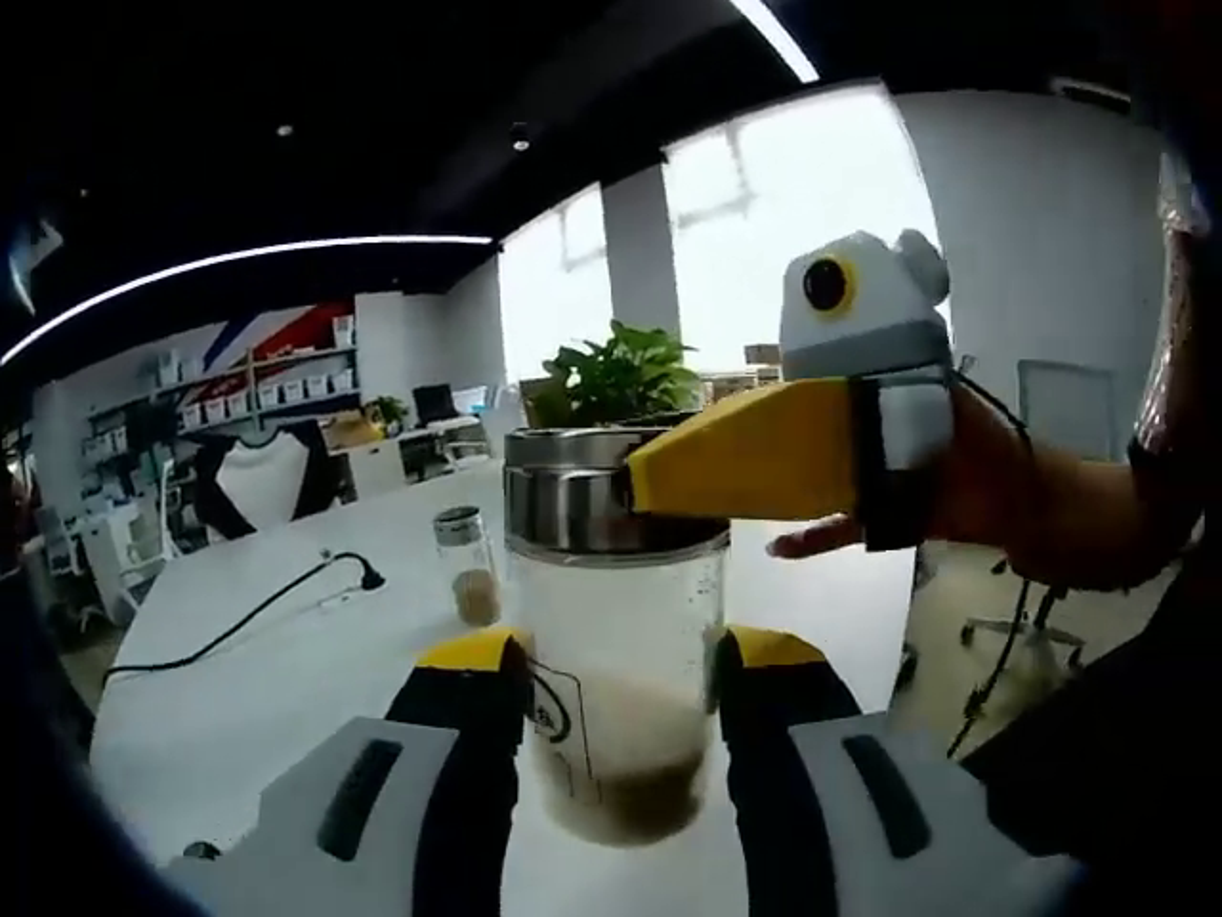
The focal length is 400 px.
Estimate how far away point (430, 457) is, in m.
3.53
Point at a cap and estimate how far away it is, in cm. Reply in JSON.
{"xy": [596, 493], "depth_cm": 7.3}
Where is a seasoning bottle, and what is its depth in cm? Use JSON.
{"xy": [621, 650], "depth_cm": 7.7}
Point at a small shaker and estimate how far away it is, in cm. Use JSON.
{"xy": [468, 566], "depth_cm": 38.2}
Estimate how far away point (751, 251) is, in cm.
223.4
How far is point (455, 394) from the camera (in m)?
3.44
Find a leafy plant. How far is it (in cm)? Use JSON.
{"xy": [611, 379], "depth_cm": 91.0}
